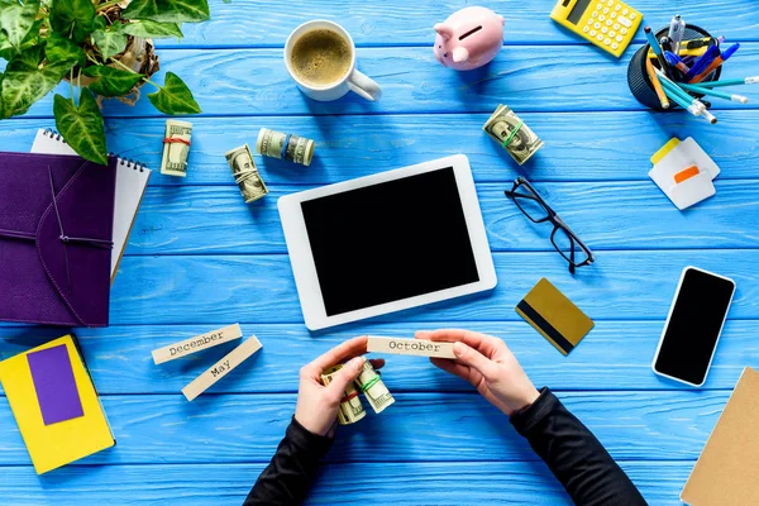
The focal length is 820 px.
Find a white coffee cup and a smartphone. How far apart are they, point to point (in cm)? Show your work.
White coffee cup: pixel (343, 81), depth ≈ 95.2 cm
Smartphone: pixel (693, 327), depth ≈ 101.1 cm
Gap across the image ≈ 51.7 cm
Depth gap = 101.1 - 95.2 = 5.9 cm
Distance = √(gap across the image² + depth gap²) = √(51.7² + 5.9²) = 52.0 cm
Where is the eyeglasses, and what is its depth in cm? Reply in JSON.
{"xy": [552, 216], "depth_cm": 100.9}
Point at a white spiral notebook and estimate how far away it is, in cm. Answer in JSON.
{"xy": [124, 189], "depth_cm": 100.8}
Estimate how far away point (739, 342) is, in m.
1.02
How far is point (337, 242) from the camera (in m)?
1.01
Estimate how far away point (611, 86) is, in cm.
102.4
